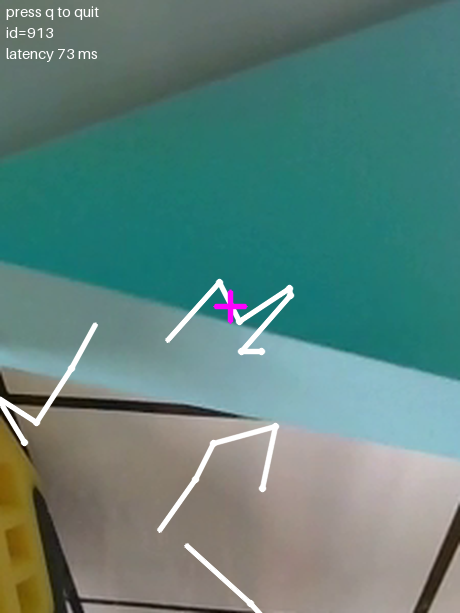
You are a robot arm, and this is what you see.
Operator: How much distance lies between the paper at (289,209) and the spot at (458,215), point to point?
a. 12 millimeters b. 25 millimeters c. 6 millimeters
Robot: b. 25 millimeters
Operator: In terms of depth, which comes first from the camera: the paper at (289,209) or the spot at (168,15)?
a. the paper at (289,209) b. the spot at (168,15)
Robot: b. the spot at (168,15)
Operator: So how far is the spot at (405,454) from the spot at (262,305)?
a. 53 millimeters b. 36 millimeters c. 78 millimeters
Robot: a. 53 millimeters
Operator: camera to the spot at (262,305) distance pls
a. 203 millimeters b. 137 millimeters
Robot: b. 137 millimeters
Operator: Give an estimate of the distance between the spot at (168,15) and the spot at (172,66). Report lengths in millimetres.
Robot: 7 millimeters
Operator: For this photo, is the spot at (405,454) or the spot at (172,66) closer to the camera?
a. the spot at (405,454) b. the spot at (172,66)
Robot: b. the spot at (172,66)
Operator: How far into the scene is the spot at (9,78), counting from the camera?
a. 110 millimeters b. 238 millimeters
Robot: a. 110 millimeters
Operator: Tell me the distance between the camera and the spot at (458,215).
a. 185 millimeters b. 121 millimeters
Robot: b. 121 millimeters
